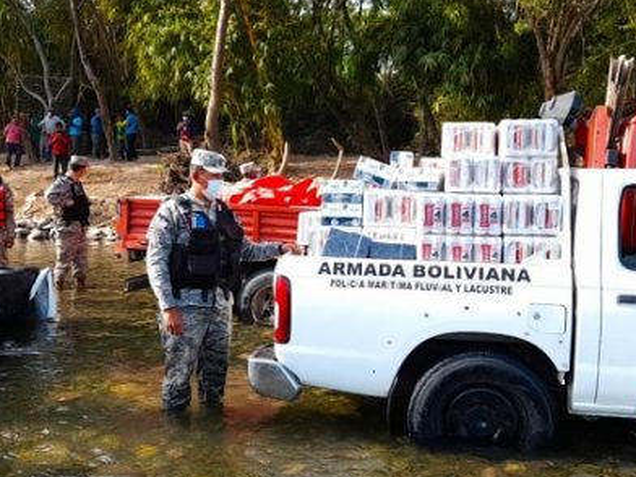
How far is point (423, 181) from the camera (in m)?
5.61
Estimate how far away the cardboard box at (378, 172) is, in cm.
586.7
